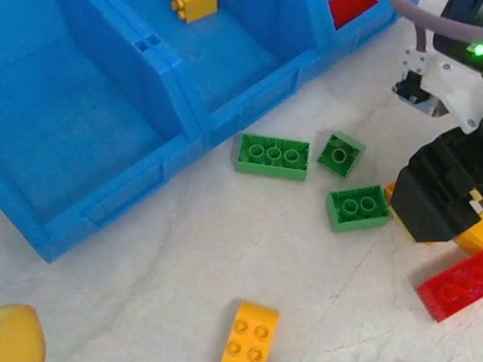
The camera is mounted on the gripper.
(1) A person faces the camera. To push the red lego at (472, 278) toward the yellow brick at (245, 355), which way should they slide it, their left or right?
a. left b. right
Solution: b. right
(2) If your gaze crosses the photo side to side and lands on the red lego at (472, 278) earlier than the green brick at (273, 157), which edge is it heading toward, right or left?
a. left b. right
Solution: a. left
